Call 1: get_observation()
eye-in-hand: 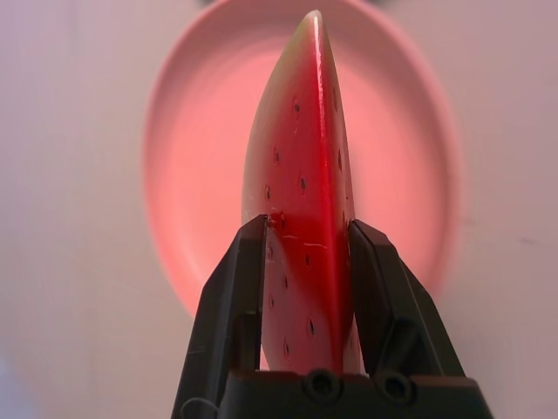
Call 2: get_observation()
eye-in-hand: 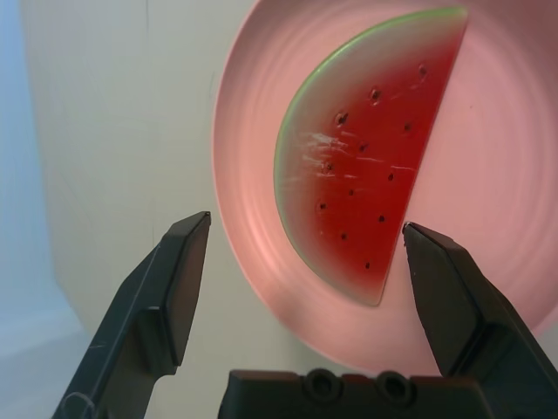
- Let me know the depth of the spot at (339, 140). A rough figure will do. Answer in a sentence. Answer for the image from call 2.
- The camera depth at the spot at (339, 140) is 0.15 meters.
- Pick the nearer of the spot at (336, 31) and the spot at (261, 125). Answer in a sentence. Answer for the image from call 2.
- In the comparison between the spot at (336, 31) and the spot at (261, 125), the closer to the camera is the spot at (336, 31).
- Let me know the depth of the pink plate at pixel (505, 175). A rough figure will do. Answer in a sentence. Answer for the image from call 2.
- The distance from the camera to the pink plate at pixel (505, 175) comes out to 0.13 meters.
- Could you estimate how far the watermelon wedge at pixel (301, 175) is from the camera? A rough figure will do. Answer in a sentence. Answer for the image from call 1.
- Measured from the camera, the watermelon wedge at pixel (301, 175) is 0.10 meters away.
